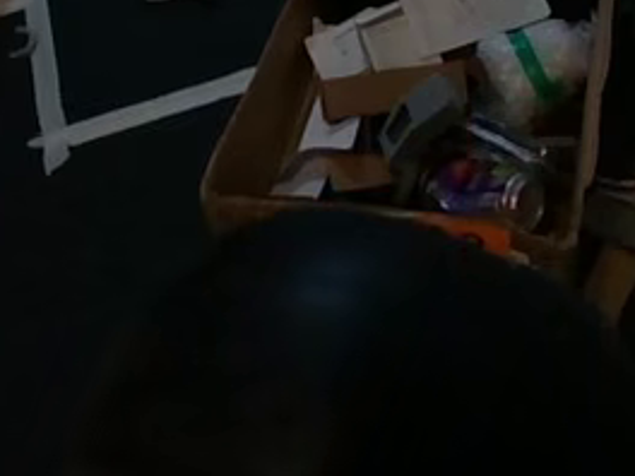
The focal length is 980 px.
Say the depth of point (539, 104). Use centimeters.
About 88.6 cm
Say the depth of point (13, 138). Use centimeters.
About 114.4 cm
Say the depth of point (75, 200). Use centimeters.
About 106.4 cm
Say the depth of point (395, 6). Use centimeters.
About 94.2 cm
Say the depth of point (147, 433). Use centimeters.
About 10.0 cm
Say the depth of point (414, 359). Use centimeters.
About 10.1 cm
